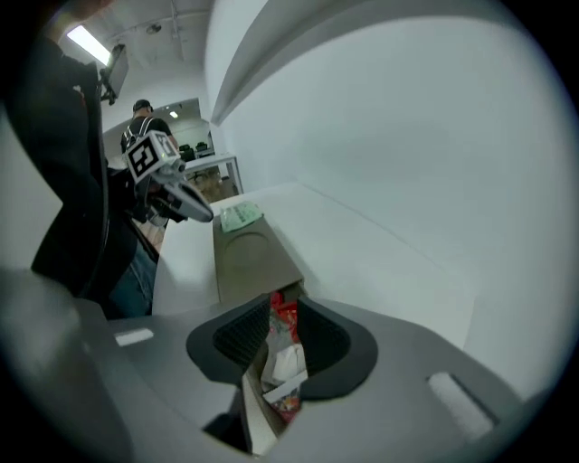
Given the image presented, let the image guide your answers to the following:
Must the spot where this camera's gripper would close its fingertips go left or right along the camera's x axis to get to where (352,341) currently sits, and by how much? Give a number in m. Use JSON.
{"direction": "right", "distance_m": 0.036}

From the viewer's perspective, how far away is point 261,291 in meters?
0.164

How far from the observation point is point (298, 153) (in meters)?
0.592

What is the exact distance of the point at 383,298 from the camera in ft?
0.665

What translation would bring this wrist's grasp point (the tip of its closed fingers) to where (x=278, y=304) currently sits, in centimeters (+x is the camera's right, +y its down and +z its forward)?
(-0.4, 6.0, 8.3)

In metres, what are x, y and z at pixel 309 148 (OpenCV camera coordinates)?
(0.100, -0.332, 0.512)

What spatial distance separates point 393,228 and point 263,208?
0.412m

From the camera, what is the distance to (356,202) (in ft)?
1.339

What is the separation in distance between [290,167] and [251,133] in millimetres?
678

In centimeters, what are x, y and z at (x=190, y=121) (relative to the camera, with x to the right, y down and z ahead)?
(-309.4, -350.4, 320.7)

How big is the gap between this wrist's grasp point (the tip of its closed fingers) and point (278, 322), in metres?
0.104

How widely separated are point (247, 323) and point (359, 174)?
0.441 metres

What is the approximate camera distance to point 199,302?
0.210 metres

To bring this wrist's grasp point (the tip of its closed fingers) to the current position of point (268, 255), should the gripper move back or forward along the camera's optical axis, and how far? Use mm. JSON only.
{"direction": "forward", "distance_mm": 109}

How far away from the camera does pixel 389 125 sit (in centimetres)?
23.3

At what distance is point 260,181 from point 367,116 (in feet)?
3.473

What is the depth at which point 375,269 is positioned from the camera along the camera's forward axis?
0.831ft

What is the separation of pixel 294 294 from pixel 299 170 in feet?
1.892

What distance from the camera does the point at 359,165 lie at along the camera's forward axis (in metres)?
0.354

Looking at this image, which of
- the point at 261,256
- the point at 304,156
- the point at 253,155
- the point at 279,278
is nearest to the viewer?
the point at 279,278

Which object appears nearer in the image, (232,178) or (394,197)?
(394,197)

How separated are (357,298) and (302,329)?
0.577 ft

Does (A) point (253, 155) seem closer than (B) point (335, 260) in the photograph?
No

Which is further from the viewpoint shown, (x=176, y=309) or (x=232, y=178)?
(x=232, y=178)

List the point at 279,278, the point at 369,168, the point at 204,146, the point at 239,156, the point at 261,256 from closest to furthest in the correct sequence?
the point at 279,278 → the point at 261,256 → the point at 369,168 → the point at 239,156 → the point at 204,146

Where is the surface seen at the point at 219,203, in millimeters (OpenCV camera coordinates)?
(-273, -108, 527)

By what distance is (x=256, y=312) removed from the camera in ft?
0.274
